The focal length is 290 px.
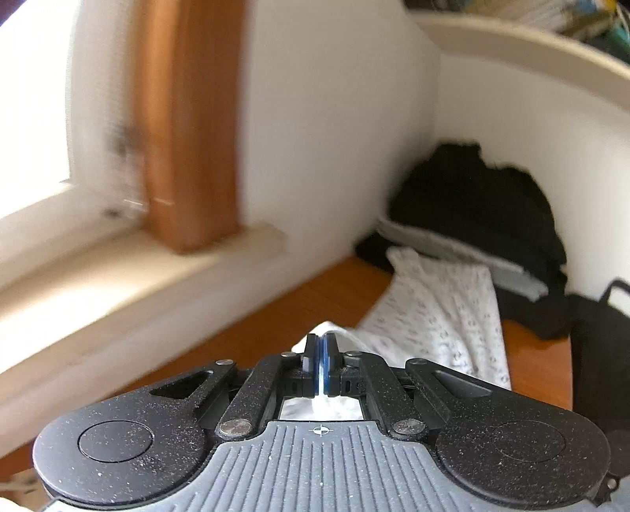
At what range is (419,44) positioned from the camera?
17.19 inches

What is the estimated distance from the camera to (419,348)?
0.312 meters

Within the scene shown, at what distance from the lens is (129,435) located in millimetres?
49

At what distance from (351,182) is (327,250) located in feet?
0.364

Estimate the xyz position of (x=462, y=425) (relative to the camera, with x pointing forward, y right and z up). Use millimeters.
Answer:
(55, 32, -37)

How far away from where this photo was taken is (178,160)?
21.0cm

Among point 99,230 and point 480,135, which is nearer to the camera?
point 99,230

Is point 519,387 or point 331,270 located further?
point 331,270

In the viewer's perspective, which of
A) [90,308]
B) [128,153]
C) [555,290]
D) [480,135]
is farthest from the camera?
[480,135]

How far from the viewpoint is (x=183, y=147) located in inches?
8.16

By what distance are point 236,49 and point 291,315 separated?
0.302 metres

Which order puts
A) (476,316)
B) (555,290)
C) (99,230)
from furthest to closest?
1. (555,290)
2. (476,316)
3. (99,230)

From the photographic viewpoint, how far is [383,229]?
0.554 meters

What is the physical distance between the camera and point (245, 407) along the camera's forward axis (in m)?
0.065

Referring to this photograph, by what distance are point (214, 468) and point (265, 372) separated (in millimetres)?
42

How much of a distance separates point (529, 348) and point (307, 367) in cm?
37.9

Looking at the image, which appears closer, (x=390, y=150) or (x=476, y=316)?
(x=476, y=316)

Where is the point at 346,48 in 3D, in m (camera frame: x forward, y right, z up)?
(0.305, 0.032, 0.287)

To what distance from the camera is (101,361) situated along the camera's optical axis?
0.207 meters

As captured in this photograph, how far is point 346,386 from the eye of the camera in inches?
3.76

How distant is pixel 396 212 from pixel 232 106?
1.301 feet

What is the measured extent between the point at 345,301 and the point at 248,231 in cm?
17.2

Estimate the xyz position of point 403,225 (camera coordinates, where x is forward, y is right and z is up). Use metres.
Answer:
(0.541, 0.157, 0.079)
